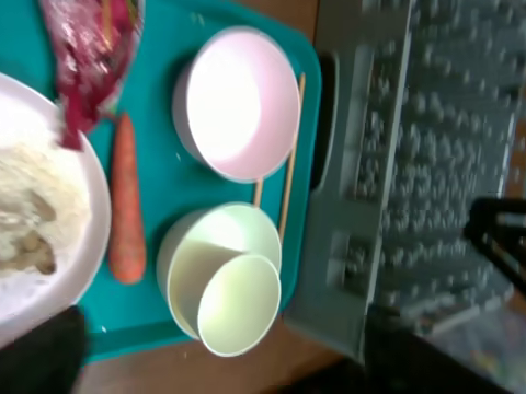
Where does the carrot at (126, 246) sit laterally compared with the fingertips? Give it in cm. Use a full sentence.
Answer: Measured sideways from the fingers, the position of the carrot is 7.3 cm to the left.
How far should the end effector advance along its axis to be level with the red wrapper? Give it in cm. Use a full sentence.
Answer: In the pointing direction, the distance still to close between the jaws and the red wrapper is 19.5 cm.
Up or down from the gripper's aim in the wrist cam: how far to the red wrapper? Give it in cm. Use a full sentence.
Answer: In end-effector coordinates, the vertical delta from the gripper's pointing axis to the red wrapper is 7.1 cm up.
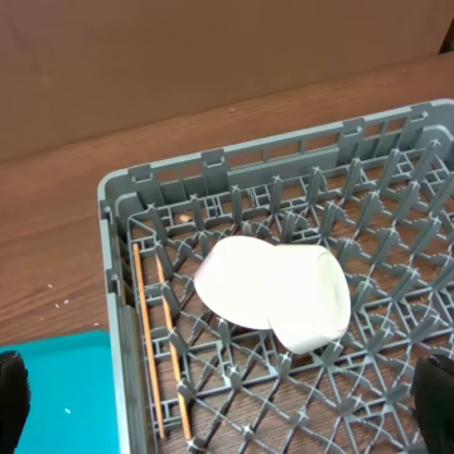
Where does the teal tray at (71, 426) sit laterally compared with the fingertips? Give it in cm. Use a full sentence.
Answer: Measured sideways from the fingers, the position of the teal tray is 17.1 cm to the left.
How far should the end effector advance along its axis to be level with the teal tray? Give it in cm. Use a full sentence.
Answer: In the pointing direction, the distance still to close between the jaws and the teal tray is 25.1 cm.
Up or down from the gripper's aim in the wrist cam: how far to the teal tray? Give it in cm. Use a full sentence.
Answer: In end-effector coordinates, the vertical delta from the gripper's pointing axis to the teal tray is 32.8 cm down.
